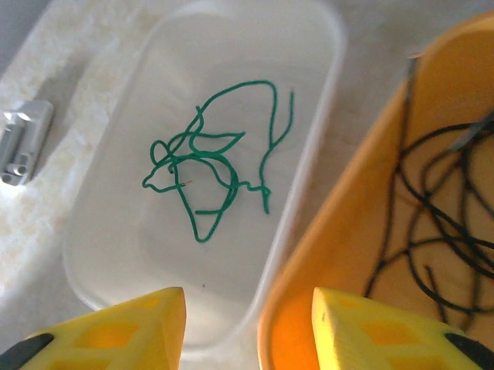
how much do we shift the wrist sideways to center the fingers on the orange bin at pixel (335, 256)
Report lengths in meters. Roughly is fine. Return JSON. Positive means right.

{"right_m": 0.06}

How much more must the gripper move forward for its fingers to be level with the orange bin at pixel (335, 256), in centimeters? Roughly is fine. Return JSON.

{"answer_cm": 9}

